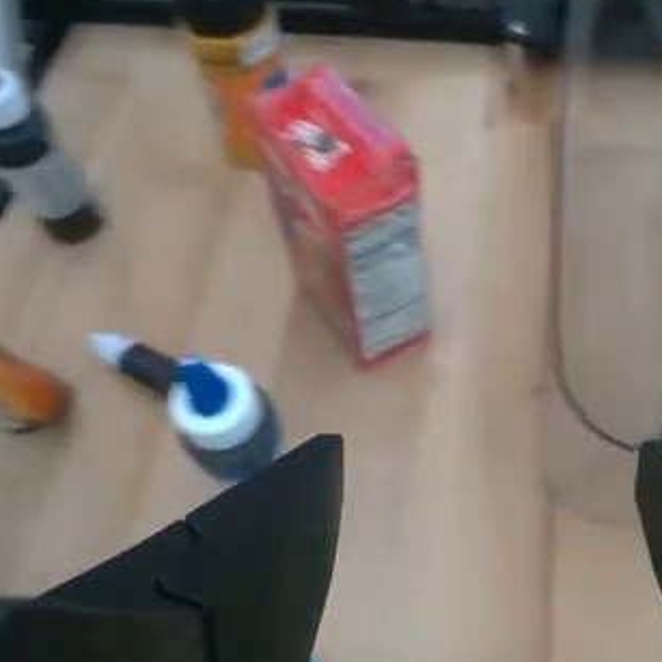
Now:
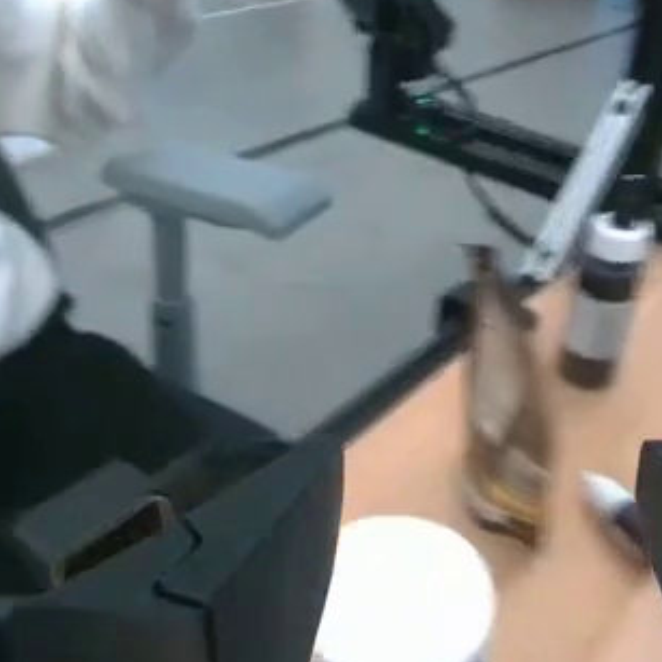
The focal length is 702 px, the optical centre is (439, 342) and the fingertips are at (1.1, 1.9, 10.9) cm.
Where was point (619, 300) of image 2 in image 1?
[35, 161]
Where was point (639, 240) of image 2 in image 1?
[8, 99]
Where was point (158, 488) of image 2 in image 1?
out of view
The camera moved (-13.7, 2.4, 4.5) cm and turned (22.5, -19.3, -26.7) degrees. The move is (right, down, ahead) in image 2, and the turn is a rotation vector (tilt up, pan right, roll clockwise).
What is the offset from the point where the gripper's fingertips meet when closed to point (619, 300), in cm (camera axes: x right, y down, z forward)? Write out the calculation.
In image 1: (35, 161)
Lens distortion: small
Corrected for the turn = (35, 161) rotated by (-22.5, 19.3, 26.7) degrees = (359, 351)
Disparity in x = 359 - 619 = -260 px
Pixels from centre = 359 - 439 = -80 px
Depth = (focal length * move right - pixels from centre * move ahead) / disparity = (702 * (-13.7) - (-80) * 4.5) / (-260) = (-9617.4 - (-360)) / (-260) = -9257.4 / (-260) = 35.6 cm
Right of the camera = (x - centre x) * depth / focal length = (619 - 439) * 35.6 / 702 = 9.1 cm
Down from the camera = (y - centre y) * depth / focal length = (300 - 342) * 35.6 / 702 = -2.1 cm
From the fingertips = (right, down, depth) - fingertips = (9.1, -2.1, 35.6) - (1.1, 1.9, 10.9) = (8.0, -4.0, 24.7) cm
Is that point where the fingertips would close? no
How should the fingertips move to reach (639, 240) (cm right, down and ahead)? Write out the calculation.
In image 1: (8, 99)
Lens distortion: small
Corrected for the turn = (8, 99) rotated by (-22.5, 19.3, 26.7) degrees = (368, 300)
Disparity in x = 368 - 639 = -271 px
Pixels from centre = 368 - 439 = -71 px
Depth = (focal length * move right - pixels from centre * move ahead) / disparity = (702 * (-13.7) - (-71) * 4.5) / (-271) = (-9617.4 - (-319.5)) / (-271) = -9297.9 / (-271) = 34.3 cm
Right of the camera = (x - centre x) * depth / focal length = (639 - 439) * 34.3 / 702 = 9.8 cm
Down from the camera = (y - centre y) * depth / focal length = (240 - 342) * 34.3 / 702 = -5.0 cm
From the fingertips = (right, down, depth) - fingertips = (9.8, -5.0, 34.3) - (1.1, 1.9, 10.9) = (8.7, -6.9, 23.4) cm
Is that point where the fingertips would close? no
